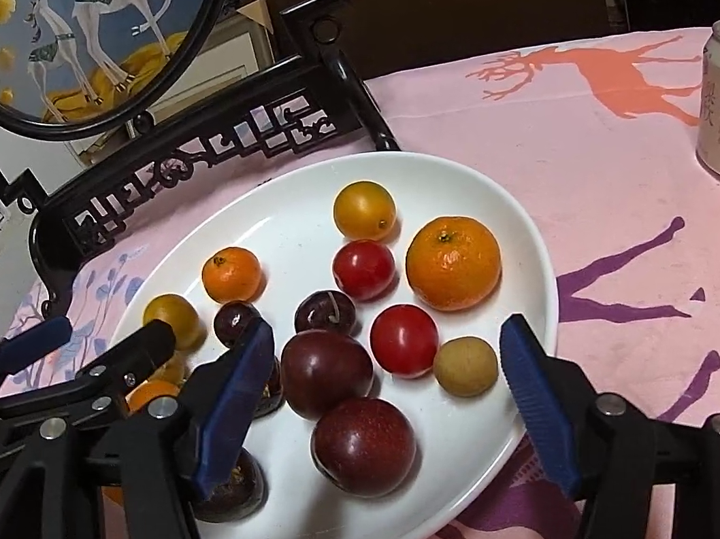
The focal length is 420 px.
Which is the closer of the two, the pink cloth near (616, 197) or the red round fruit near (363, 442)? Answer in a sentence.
Depth-wise, of the pink cloth near (616, 197) and the red round fruit near (363, 442), the nearer is the red round fruit.
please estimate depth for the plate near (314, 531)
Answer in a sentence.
From the viewpoint of this photo, the plate near (314, 531) is 0.129 meters away.
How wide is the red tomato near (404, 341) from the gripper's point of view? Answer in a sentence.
For the red tomato near (404, 341), the width is 0.028 meters.
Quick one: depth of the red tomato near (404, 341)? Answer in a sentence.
The distance between the lens and the red tomato near (404, 341) is 0.165 meters.
